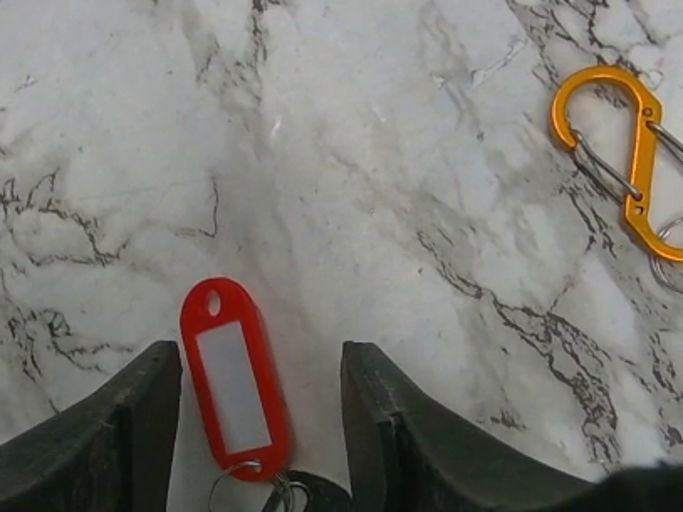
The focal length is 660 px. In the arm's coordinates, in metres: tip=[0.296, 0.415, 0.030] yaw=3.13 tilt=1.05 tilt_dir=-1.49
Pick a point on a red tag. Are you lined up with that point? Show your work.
Red tag: at (229, 356)
Spot straight below the gripper: (264, 353)
Gap right in the picture ≈ -0.009 m
Gap up in the picture ≈ -0.001 m
Picture right, in the arm's axes = (cos(yaw), sin(yaw)) = (cos(3.13), sin(3.13)) = (-1.000, 0.012)
Picture up, in the arm's axes = (-sin(yaw), cos(yaw)) = (-0.012, -1.000)
Move = gap right × picture right + gap up × picture up = -0.009 × (-1.000, 0.012) + (-0.001) × (-0.012, -1.000) = (0.009, 0.001) m
Target = tip + move = (0.296, 0.415) + (0.009, 0.001) = (0.305, 0.416) m
Length of the move = √(0.009² + 0.001²) = 0.009 m
Lined up (within 0.02 m)? 0.009 < 0.02, so yes
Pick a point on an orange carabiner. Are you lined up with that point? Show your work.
Orange carabiner: at (635, 197)
Spot straight below the gripper: (264, 353)
Gap right in the picture ≈ 0.085 m
Gap up in the picture ≈ 0.034 m
Picture right, in the arm's axes = (cos(yaw), sin(yaw)) = (cos(3.13), sin(3.13)) = (-1.000, 0.012)
Picture up, in the arm's axes = (-sin(yaw), cos(yaw)) = (-0.012, -1.000)
Move = gap right × picture right + gap up × picture up = 0.085 × (-1.000, 0.012) + 0.034 × (-0.012, -1.000) = (-0.085, -0.033) m
Target = tip + move = (0.296, 0.415) + (-0.085, -0.033) = (0.211, 0.382) m
Length of the move = √((-0.085)² + (-0.033)²) = 0.091 m
Lined up (within 0.02 m)? 0.091 ≥ 0.02, so no
